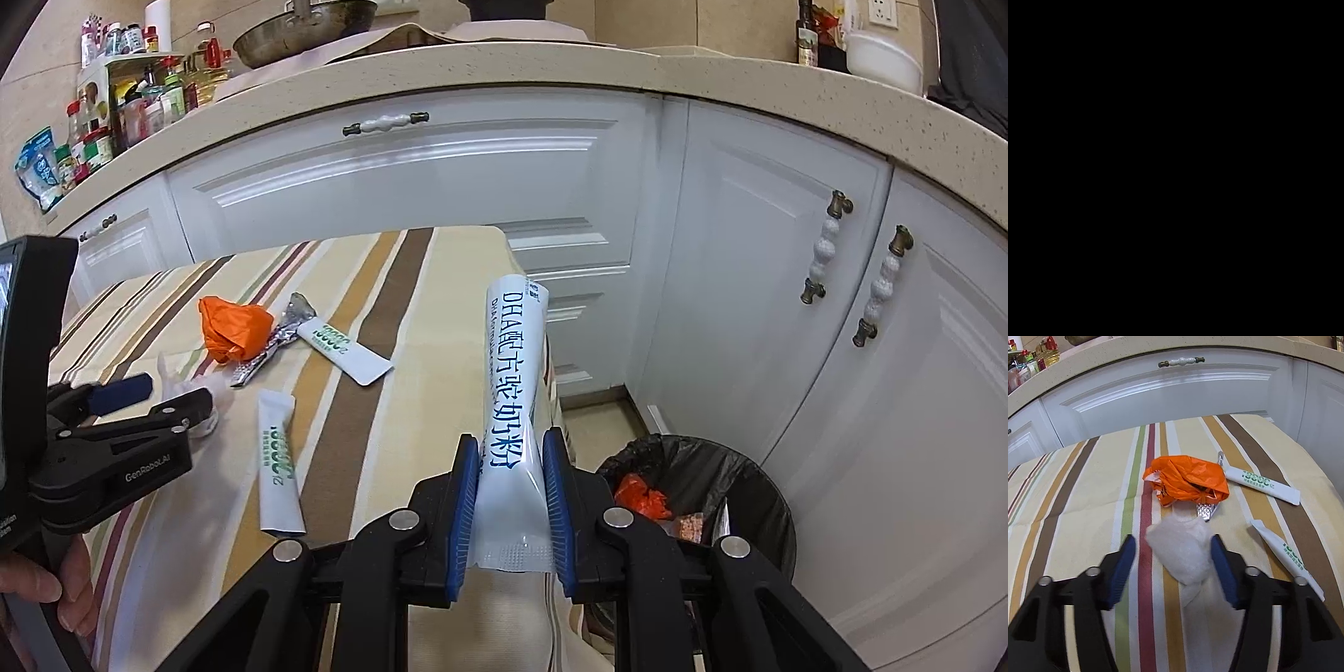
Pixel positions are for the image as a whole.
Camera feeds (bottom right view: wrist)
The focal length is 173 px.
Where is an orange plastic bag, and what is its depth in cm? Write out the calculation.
Location: (1187, 480)
Opposite edges: (1183, 455), (1186, 500)
Apparent size = sqrt((1186 - 1183)^2 + (500 - 455)^2) = 45 px
Physical size ≈ 3.7 cm
Depth = focal length * physical size / apparent size = 173 * 3.7 / 45 = 14.2 cm
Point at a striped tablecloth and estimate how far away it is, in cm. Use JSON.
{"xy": [1075, 494], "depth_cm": 21.6}
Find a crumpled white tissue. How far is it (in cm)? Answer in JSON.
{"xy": [1181, 553], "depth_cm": 11.6}
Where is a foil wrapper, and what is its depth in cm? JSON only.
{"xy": [1205, 511], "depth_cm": 15.4}
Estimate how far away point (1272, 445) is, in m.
0.225
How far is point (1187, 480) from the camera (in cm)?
13.5
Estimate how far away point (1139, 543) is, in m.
0.151
